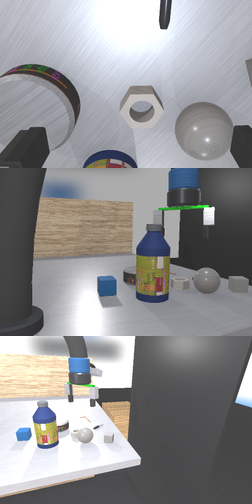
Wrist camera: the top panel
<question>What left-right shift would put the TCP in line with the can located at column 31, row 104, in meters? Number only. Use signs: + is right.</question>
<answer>-0.095</answer>
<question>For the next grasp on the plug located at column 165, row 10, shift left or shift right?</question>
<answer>right</answer>
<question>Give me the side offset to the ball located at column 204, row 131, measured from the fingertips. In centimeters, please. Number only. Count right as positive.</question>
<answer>+5.7</answer>
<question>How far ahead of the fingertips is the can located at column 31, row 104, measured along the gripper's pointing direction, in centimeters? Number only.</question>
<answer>7.9</answer>
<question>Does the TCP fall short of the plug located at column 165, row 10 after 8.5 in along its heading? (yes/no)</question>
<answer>no</answer>
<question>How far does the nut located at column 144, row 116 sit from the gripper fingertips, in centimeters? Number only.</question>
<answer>11.9</answer>
